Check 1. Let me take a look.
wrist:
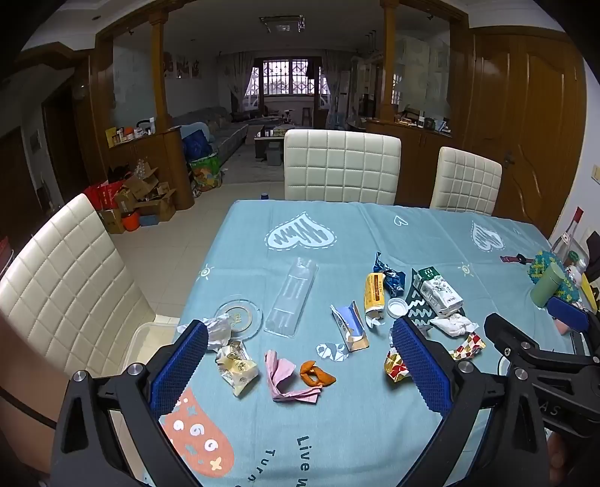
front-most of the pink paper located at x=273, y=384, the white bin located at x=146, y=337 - The pink paper.
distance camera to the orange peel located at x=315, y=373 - 0.29 m.
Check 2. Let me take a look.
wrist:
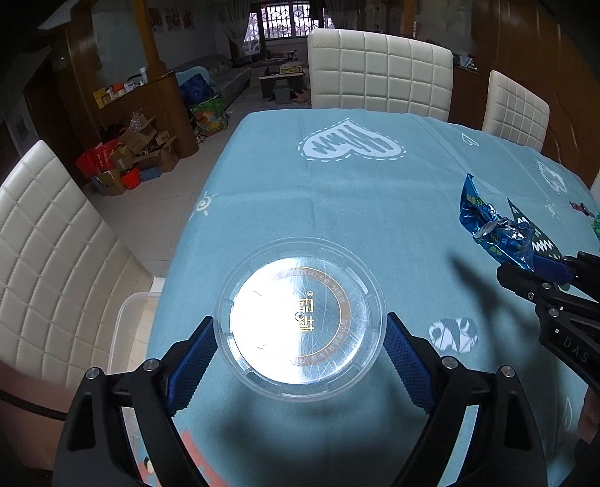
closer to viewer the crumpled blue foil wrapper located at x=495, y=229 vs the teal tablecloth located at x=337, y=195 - The crumpled blue foil wrapper.
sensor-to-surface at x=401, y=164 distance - 0.29 m.
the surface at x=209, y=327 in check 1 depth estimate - 0.30 m.
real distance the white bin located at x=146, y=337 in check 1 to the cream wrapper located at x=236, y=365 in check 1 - 0.41 m.
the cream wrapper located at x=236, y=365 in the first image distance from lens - 0.28 m.
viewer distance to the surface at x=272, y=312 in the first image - 0.36 m.
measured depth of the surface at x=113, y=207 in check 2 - 1.61 m.
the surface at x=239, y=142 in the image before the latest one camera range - 3.88 m.
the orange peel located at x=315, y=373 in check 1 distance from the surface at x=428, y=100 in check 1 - 2.59 m.
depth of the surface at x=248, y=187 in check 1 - 2.57 m.
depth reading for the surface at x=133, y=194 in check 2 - 1.66 m.
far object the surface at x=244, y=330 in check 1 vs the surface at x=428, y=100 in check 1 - The surface at x=428, y=100 in check 1.
